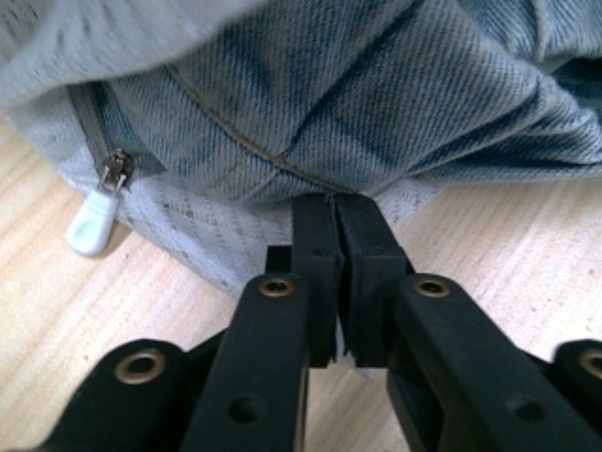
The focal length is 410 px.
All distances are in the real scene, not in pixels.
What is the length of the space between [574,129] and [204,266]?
93 millimetres

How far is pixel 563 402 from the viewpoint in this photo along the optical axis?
4.7 cm

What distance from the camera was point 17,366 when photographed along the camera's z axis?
107 mm

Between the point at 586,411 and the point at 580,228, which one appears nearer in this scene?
the point at 586,411

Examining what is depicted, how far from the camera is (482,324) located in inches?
2.43

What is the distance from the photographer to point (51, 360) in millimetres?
107

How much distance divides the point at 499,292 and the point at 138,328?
0.314 feet

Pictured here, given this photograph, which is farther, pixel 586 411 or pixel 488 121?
pixel 488 121

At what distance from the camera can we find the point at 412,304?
0.222 feet

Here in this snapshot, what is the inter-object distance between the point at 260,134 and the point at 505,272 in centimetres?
7.3

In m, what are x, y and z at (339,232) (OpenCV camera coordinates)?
(0.009, 0.001, 0.093)

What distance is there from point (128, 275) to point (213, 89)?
0.185ft

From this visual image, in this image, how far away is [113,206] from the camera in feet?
0.349

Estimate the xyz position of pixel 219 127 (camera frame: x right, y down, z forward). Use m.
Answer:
(-0.020, -0.024, 0.099)

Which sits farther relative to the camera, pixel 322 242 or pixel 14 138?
pixel 14 138

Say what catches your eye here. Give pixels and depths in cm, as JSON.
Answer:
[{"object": "denim", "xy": [375, 85], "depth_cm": 8.8}]

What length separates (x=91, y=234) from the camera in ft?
0.378

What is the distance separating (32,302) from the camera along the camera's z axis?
0.112m
